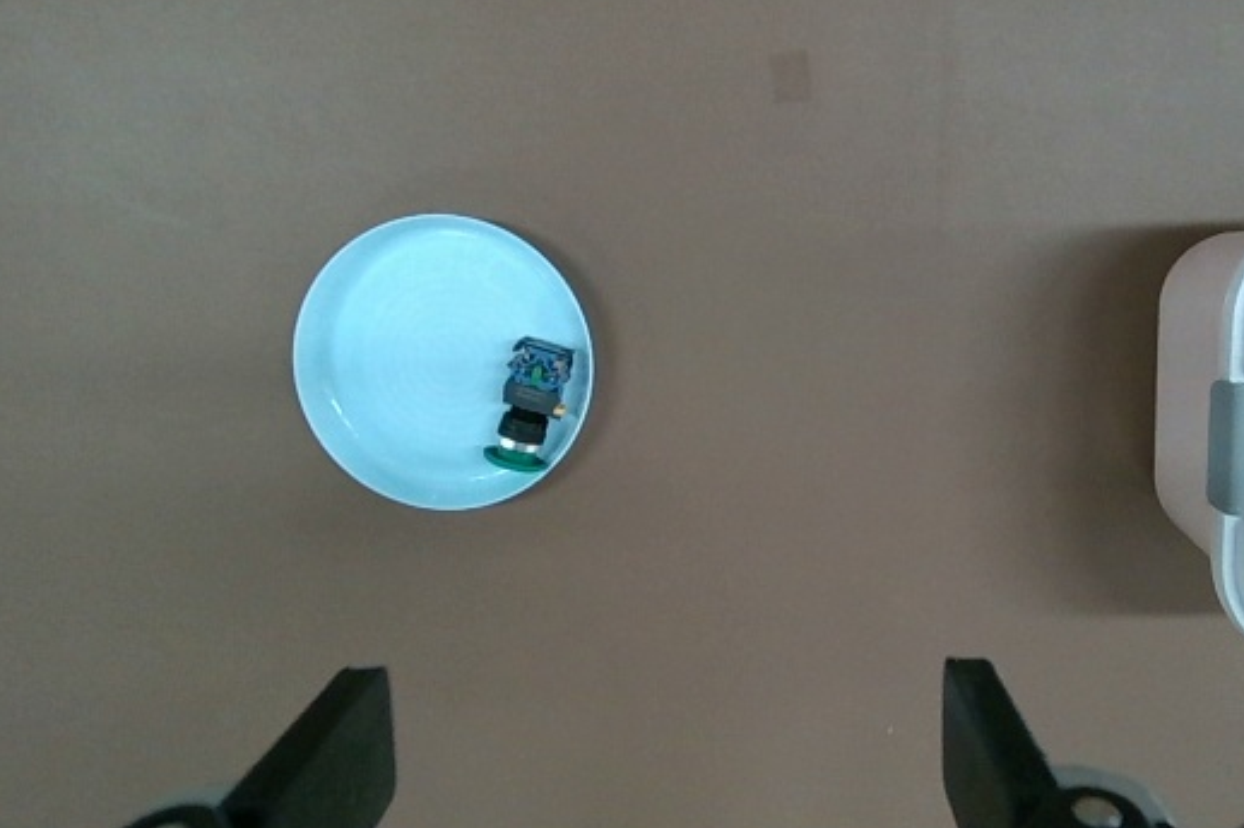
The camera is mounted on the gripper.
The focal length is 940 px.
**How wide must the gripper open to fit around the light blue plate?
A. 5.9 cm B. 10.4 cm C. 18.6 cm D. 33.1 cm**
C.

